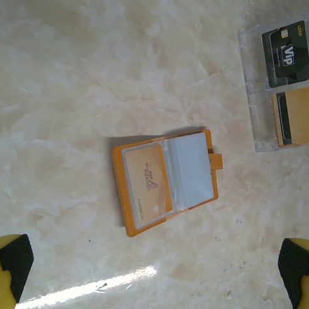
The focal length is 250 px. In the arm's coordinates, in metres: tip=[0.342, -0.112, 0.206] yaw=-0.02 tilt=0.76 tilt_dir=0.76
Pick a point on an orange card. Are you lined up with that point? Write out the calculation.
Orange card: at (148, 187)
Where the gripper would land if lowered straight down: (47, 199)
Gap right in the image ≈ 0.110 m
Gap up in the image ≈ 0.008 m
Image right, in the arm's axes = (cos(yaw), sin(yaw)) = (cos(-0.02), sin(-0.02)) = (1.000, -0.020)
Image up, in the arm's axes = (-sin(yaw), cos(yaw)) = (0.020, 1.000)
Move = gap right × image right + gap up × image up = 0.110 × (1.000, -0.020) + 0.008 × (0.020, 1.000) = (0.110, 0.006) m
Goal = tip + move = (0.342, -0.112) + (0.110, 0.006) = (0.452, -0.106) m
Length of the move = √(0.110² + 0.006²) = 0.110 m
Lined up (within 0.02 m)? 0.110 ≥ 0.02, so no
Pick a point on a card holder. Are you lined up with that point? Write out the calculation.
Card holder: at (123, 193)
Where the gripper would land if lowered straight down: (47, 199)
Gap right in the image ≈ 0.076 m
Gap up in the image ≈ 0.004 m
Image right, in the arm's axes = (cos(yaw), sin(yaw)) = (cos(-0.02), sin(-0.02)) = (1.000, -0.020)
Image up, in the arm's axes = (-sin(yaw), cos(yaw)) = (0.020, 1.000)
Move = gap right × image right + gap up × image up = 0.076 × (1.000, -0.020) + 0.004 × (0.020, 1.000) = (0.076, 0.002) m
Goal = tip + move = (0.342, -0.112) + (0.076, 0.002) = (0.418, -0.110) m
Length of the move = √(0.076² + 0.002²) = 0.076 m
Lined up (within 0.02 m)? 0.076 ≥ 0.02, so no
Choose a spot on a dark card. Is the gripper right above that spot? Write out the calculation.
Dark card: at (287, 55)
Where the gripper would land if lowered straight down: (47, 199)
Gap right in the image ≈ 0.327 m
Gap up in the image ≈ 0.207 m
Image right, in the arm's axes = (cos(yaw), sin(yaw)) = (cos(-0.02), sin(-0.02)) = (1.000, -0.020)
Image up, in the arm's axes = (-sin(yaw), cos(yaw)) = (0.020, 1.000)
Move = gap right × image right + gap up × image up = 0.327 × (1.000, -0.020) + 0.207 × (0.020, 1.000) = (0.331, 0.200) m
Goal = tip + move = (0.342, -0.112) + (0.331, 0.200) = (0.673, 0.088) m
Length of the move = √(0.331² + 0.200²) = 0.387 m
Lined up (within 0.02 m)? 0.387 ≥ 0.02, so no
